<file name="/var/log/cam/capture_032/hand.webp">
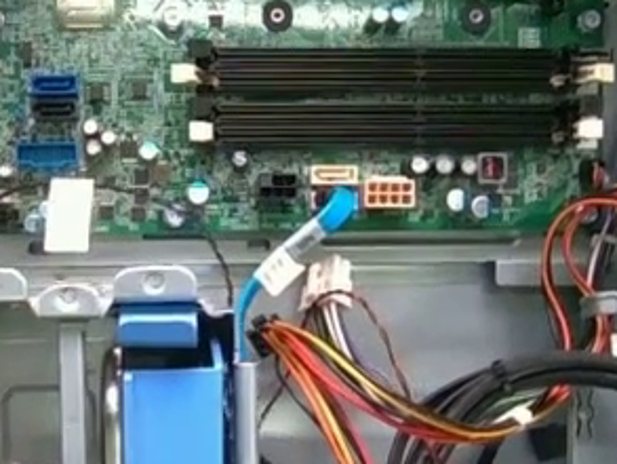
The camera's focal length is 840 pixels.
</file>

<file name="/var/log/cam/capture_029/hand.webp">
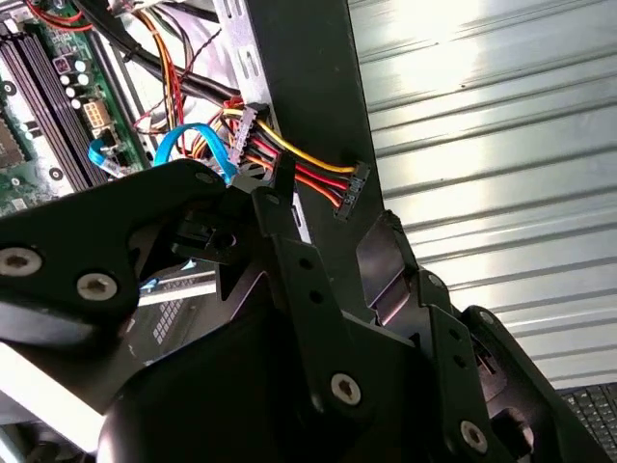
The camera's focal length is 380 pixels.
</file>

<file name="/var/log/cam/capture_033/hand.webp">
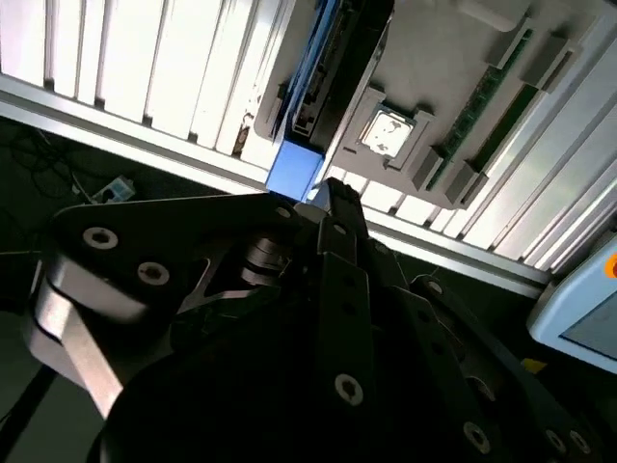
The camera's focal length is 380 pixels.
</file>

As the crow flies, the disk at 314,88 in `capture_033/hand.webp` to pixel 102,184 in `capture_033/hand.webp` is 51 inches.
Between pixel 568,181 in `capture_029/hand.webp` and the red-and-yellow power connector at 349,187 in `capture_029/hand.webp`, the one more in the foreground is the red-and-yellow power connector at 349,187 in `capture_029/hand.webp`.
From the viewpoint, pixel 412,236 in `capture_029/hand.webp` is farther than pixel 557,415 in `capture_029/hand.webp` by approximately 11 inches.
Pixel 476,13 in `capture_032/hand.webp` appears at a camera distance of 13 inches.
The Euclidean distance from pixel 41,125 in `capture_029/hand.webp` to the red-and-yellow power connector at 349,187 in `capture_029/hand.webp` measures 12 inches.
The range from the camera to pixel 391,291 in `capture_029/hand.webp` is 5 inches.
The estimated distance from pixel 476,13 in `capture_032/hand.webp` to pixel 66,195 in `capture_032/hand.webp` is 7 inches.
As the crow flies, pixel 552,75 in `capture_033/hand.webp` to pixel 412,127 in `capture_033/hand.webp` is 4 inches.
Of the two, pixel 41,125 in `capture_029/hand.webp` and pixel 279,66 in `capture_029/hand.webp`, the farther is pixel 41,125 in `capture_029/hand.webp`.
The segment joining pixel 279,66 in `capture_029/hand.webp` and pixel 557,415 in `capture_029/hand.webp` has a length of 5 inches.
